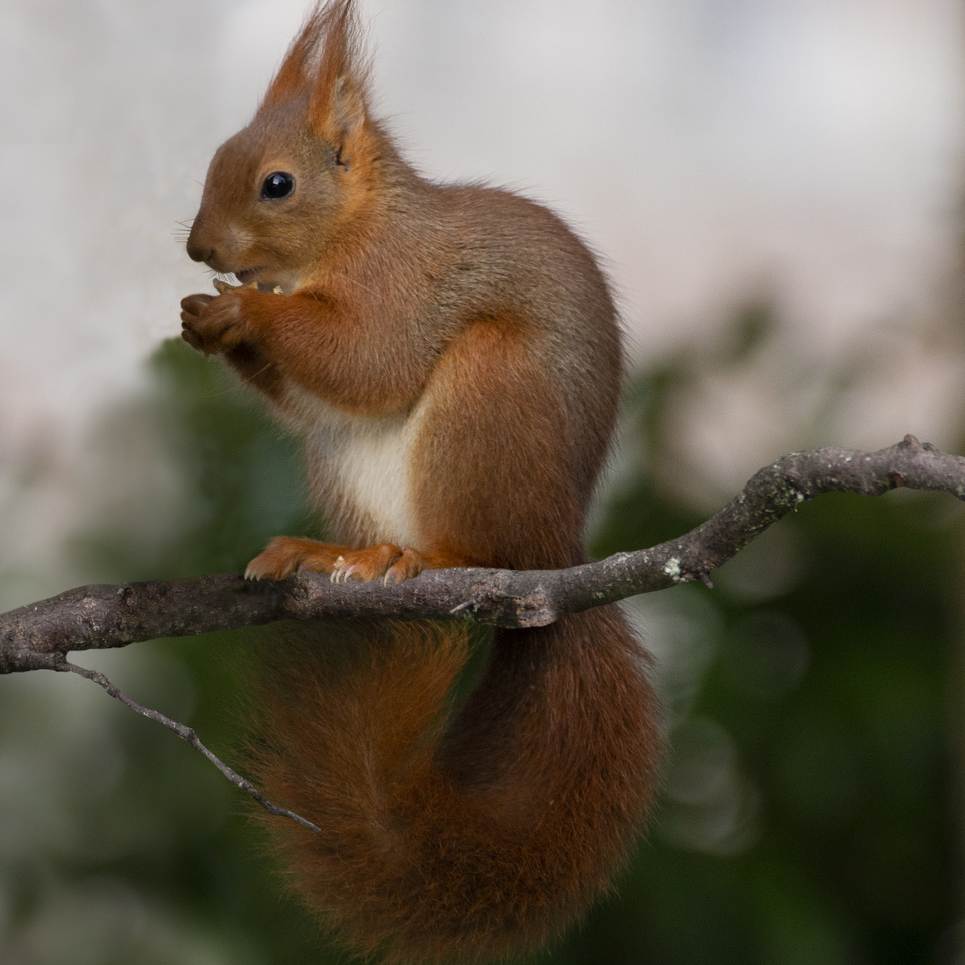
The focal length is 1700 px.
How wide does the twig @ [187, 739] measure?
approximately 0.3 cm

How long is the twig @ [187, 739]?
approximately 8.9 cm

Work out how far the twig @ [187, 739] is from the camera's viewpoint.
approximately 49.1 cm

